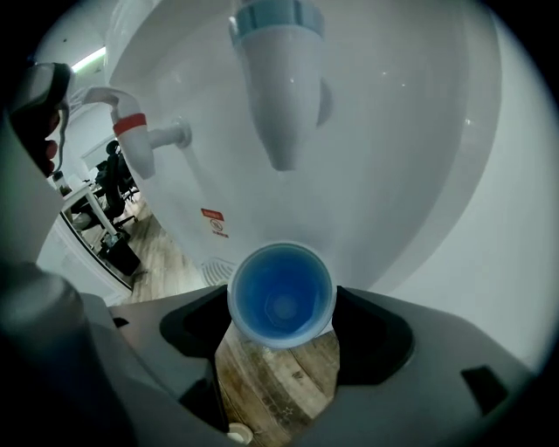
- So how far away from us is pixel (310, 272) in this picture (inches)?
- The camera is 3.2 in from pixel (310, 272).
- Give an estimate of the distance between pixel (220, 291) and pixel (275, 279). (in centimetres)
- ~4.0 cm
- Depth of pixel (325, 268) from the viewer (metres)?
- 0.077 m or so.
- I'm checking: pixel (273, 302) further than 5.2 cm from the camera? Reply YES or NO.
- YES
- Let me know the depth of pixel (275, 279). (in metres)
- Approximately 0.093 m.
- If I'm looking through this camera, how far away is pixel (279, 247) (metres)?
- It's roughly 0.086 m from the lens.
